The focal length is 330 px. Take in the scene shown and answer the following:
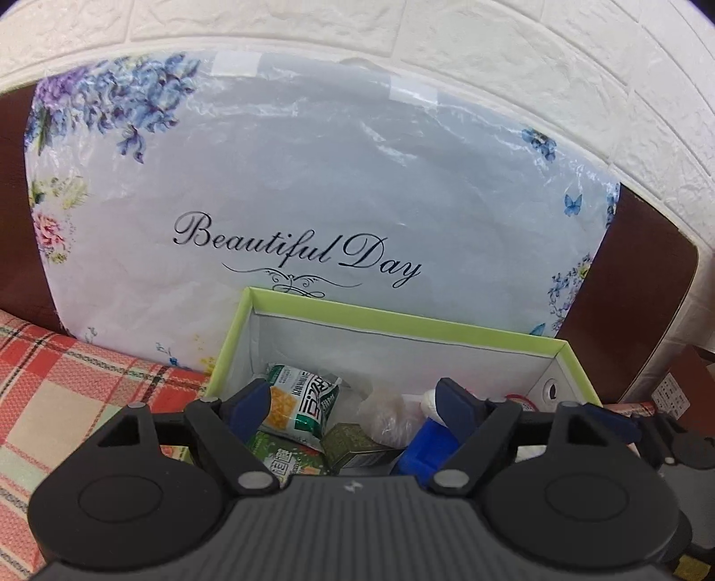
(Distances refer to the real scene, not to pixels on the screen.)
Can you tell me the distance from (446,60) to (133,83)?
20.5cm

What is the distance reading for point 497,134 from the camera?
0.177 metres

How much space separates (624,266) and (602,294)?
3.6cm

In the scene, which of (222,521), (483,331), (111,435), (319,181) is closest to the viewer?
(222,521)

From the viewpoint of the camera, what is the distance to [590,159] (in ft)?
0.634

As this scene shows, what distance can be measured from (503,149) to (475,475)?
7.69 inches

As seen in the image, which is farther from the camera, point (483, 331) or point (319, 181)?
point (483, 331)

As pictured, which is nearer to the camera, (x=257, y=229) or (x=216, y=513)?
(x=216, y=513)

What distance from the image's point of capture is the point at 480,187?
0.196m

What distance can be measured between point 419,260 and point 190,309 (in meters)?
0.179

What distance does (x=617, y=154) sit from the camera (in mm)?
196

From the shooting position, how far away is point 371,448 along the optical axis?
0.650 feet

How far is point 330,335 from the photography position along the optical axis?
9.82 inches

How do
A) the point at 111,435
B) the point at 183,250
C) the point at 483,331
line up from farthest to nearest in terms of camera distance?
the point at 483,331 > the point at 183,250 > the point at 111,435

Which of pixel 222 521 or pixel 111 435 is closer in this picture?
pixel 222 521

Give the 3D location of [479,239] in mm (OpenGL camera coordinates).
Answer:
(88, 44, -216)

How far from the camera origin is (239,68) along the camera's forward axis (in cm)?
15.1

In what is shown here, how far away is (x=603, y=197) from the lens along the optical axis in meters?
0.197

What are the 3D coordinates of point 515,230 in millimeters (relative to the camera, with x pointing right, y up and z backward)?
(116, 52, -212)

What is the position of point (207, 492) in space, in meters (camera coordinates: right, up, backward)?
(-0.028, -0.037, -0.053)

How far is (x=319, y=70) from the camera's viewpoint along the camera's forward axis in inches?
6.20

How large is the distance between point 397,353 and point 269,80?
0.214m

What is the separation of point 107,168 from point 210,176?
8.5cm
